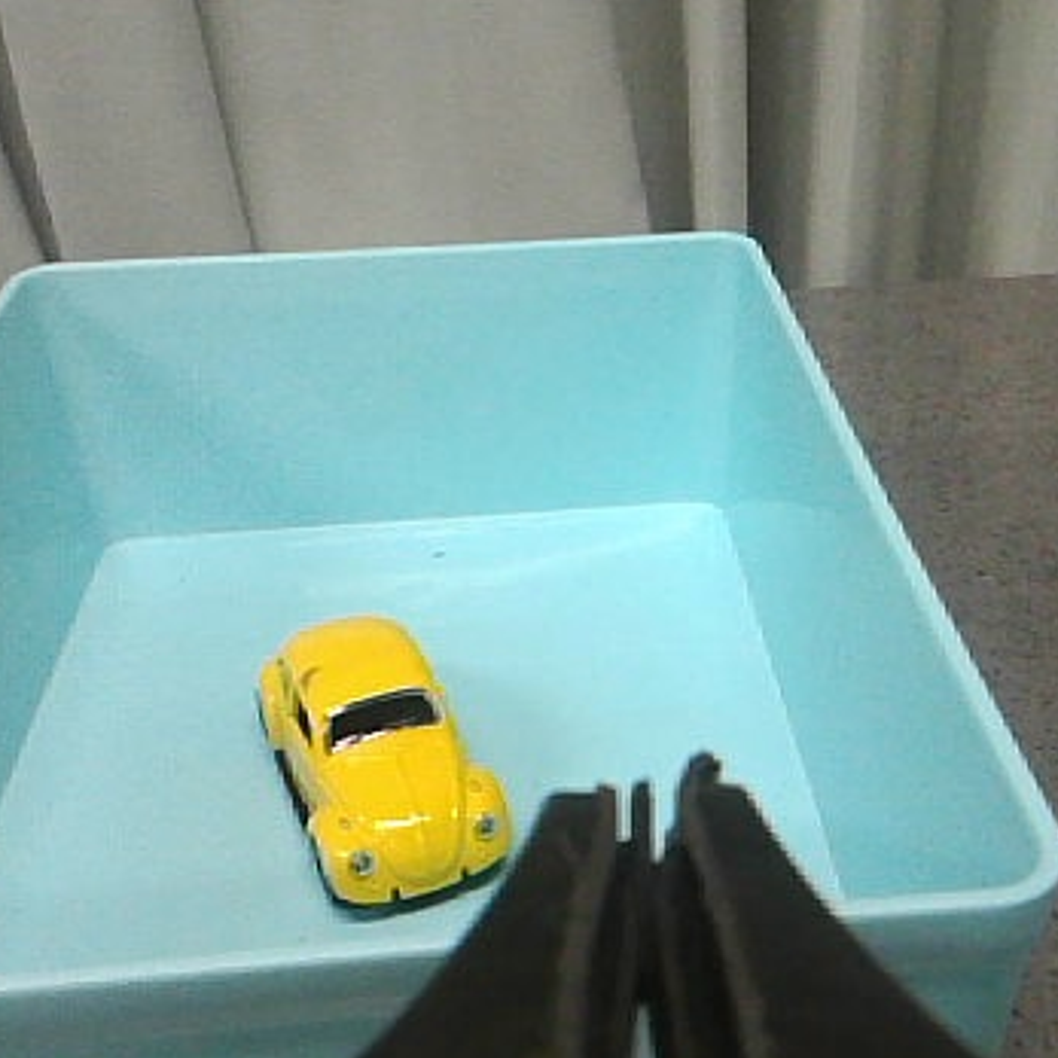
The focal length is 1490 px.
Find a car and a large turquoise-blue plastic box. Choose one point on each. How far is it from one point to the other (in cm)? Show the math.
Car: at (407, 818), depth ≈ 36.4 cm
Large turquoise-blue plastic box: at (41, 980), depth ≈ 22.1 cm
Offset across the image ≈ 3.1 cm
Depth offset = 36.4 - 22.1 = 14.3 cm
Total distance = √(offset across the image² + depth offset²) = √(3.1² + 14.3²) = 14.6 cm
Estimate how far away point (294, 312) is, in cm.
49.3
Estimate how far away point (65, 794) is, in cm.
41.1
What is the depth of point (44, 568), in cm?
46.1
